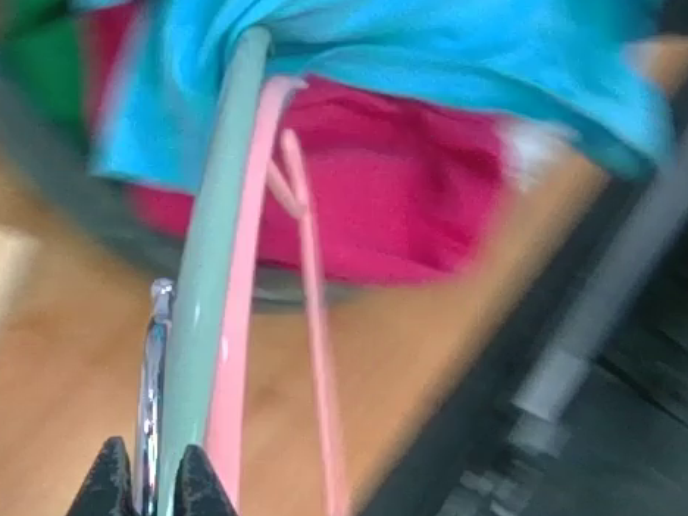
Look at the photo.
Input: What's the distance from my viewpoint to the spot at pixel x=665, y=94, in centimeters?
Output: 63.0
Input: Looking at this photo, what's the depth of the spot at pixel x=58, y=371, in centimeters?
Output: 40.1
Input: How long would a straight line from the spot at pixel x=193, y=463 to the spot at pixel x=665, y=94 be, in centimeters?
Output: 55.8
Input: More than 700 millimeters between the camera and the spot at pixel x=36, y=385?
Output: Nope
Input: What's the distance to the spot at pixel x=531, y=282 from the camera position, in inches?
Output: 20.8
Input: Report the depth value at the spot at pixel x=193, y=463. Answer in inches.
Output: 5.0
